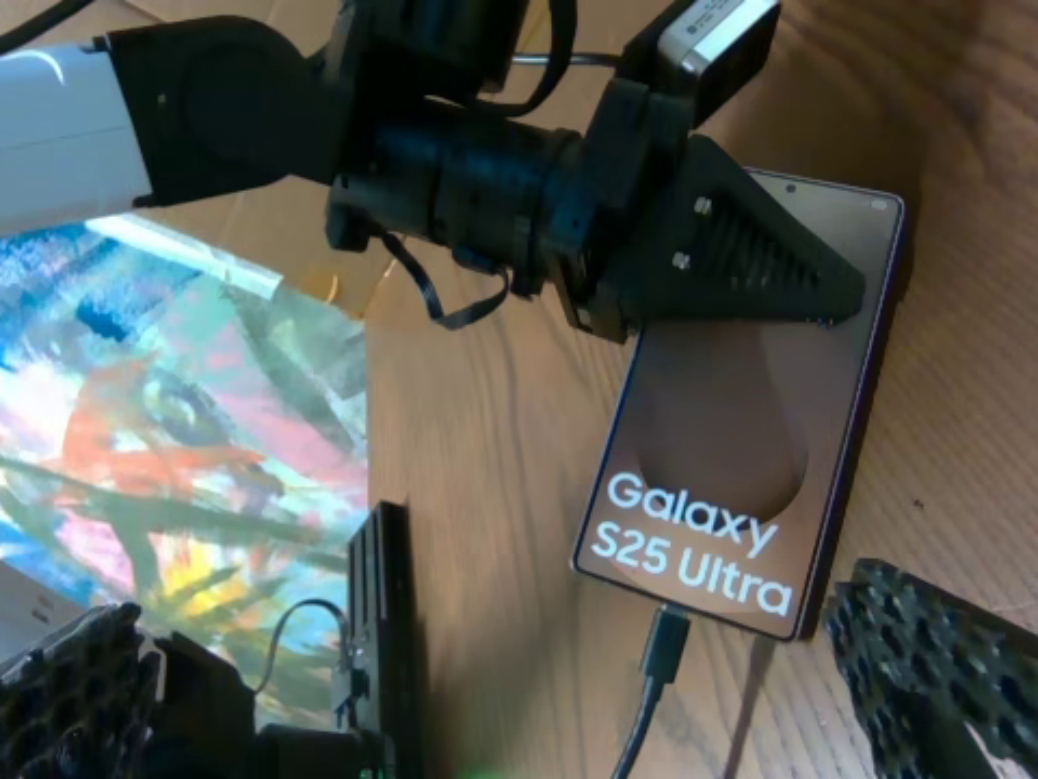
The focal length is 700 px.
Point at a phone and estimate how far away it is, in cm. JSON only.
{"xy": [732, 451], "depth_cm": 24.2}
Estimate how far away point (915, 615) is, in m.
0.076
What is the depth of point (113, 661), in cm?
8.6
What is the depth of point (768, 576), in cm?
23.1
